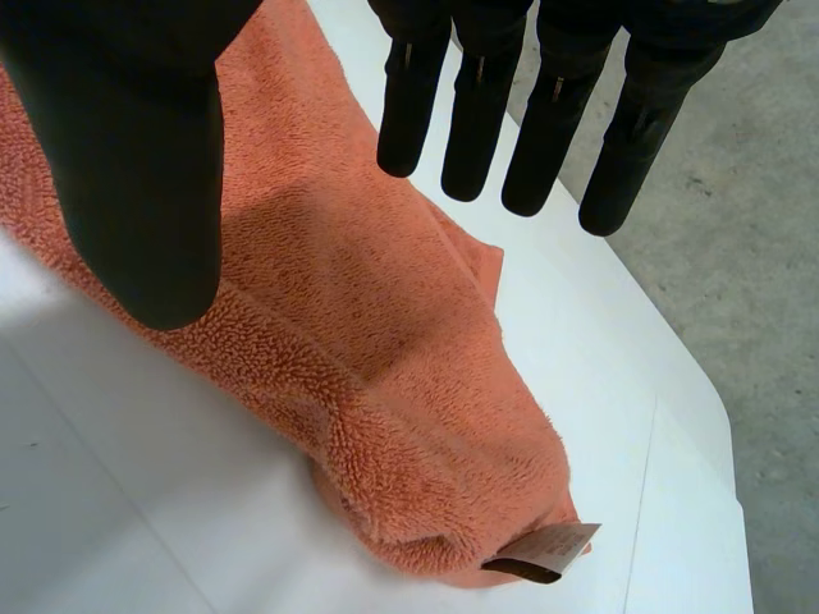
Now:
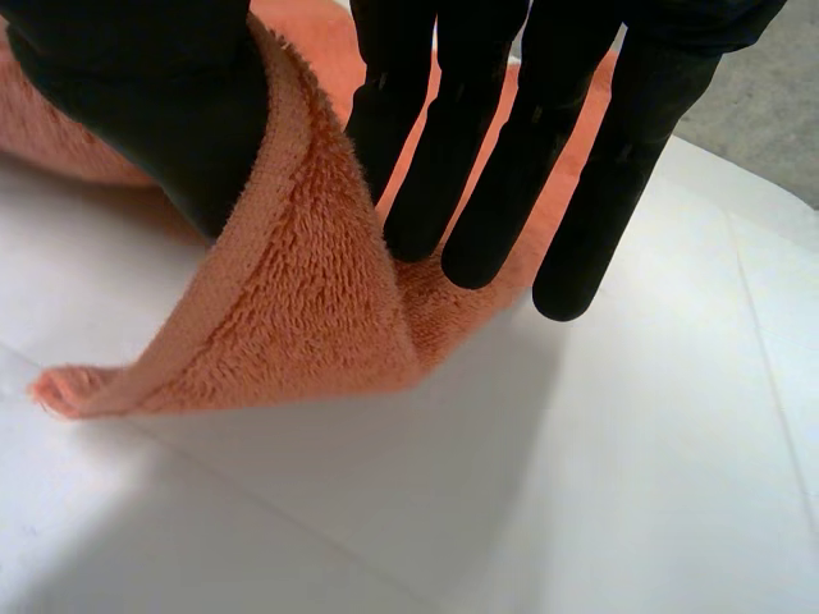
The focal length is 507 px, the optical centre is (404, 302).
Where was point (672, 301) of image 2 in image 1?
[583, 483]
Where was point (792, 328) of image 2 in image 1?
[663, 533]
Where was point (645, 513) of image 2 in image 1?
out of view
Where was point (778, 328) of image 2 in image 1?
[652, 531]
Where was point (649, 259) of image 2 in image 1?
[580, 434]
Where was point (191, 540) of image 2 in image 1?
out of view
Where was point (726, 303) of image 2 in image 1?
[622, 496]
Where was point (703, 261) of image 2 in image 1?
[621, 448]
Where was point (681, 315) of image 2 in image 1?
[584, 499]
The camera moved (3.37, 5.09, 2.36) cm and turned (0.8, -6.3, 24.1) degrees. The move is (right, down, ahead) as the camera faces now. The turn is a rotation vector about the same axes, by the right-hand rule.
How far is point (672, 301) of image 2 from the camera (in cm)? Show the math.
In image 1: (583, 483)
Lens distortion: small
With the camera's turn undone = (583, 483) rotated by (-0.8, 6.3, -24.1) degrees = (713, 395)
Shift in y = 395 − 301 = 94 px
Pixels from centre = 395 − 302 = 93 px
Depth = (focal length × move down − pixels from centre × move ahead) ÷ shift = (507 × 5.09 − 93 × 2.36) ÷ 94 = (2580.63 − 219.48) ÷ 94 = 2361.15 ÷ 94 = 25.1 cm
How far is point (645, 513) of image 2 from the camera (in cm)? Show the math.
In image 1: out of view, so can't triangulate
Depth by eye ≈ 15.0 cm
